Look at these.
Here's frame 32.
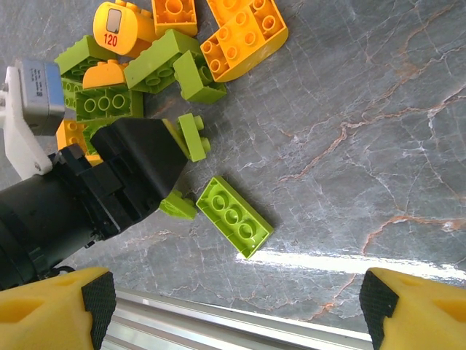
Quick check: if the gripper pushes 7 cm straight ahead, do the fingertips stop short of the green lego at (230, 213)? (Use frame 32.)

yep

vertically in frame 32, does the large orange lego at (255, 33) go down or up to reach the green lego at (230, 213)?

down

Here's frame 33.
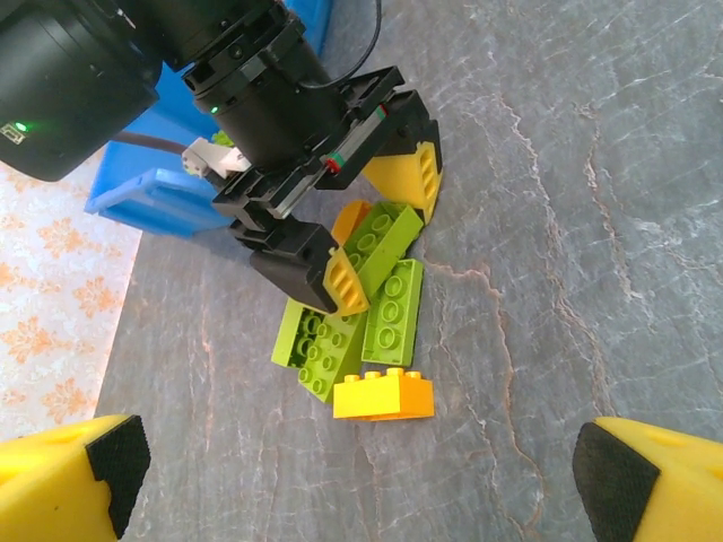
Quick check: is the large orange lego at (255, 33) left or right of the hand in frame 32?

right

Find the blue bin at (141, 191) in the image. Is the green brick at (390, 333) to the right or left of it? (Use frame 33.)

right

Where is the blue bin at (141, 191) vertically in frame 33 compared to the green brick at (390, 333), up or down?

up

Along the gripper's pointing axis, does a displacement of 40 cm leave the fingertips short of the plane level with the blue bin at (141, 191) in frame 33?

nope

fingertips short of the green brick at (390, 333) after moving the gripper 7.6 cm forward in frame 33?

yep

